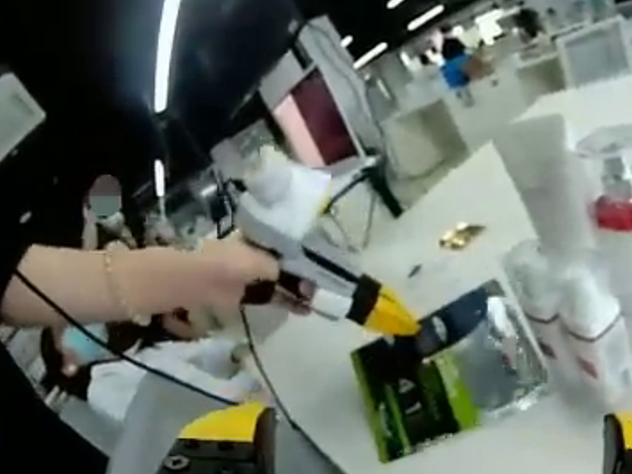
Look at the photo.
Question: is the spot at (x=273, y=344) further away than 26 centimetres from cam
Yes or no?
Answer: Yes

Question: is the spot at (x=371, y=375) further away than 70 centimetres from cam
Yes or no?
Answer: No

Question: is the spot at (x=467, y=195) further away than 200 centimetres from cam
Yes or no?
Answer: No

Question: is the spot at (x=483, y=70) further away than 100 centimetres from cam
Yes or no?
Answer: Yes

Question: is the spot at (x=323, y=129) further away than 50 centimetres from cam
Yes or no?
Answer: Yes

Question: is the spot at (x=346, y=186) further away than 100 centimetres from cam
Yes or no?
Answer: No

